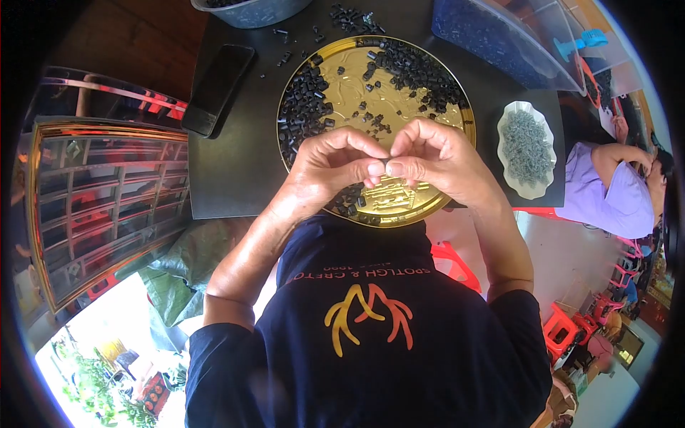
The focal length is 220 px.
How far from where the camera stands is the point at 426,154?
0.784ft

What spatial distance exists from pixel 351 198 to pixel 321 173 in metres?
0.103

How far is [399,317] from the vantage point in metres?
0.190

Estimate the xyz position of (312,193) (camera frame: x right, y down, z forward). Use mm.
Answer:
(-33, -29, 216)

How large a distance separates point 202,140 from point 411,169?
31.4 cm

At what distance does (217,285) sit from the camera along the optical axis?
27.5cm

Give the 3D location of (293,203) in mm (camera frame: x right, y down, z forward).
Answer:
(-54, -20, 225)

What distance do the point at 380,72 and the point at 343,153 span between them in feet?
0.552

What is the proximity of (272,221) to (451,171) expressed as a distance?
0.197 m

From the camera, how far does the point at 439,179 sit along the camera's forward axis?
19.5cm

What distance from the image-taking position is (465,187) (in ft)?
0.621

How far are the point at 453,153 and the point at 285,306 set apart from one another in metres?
0.221

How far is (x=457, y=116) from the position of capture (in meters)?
0.290

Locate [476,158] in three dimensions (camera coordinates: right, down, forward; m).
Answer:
(0.130, -0.064, 0.183)

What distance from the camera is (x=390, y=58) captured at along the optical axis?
0.261 meters

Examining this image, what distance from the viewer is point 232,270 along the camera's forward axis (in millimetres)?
272

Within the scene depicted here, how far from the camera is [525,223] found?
3.591 feet
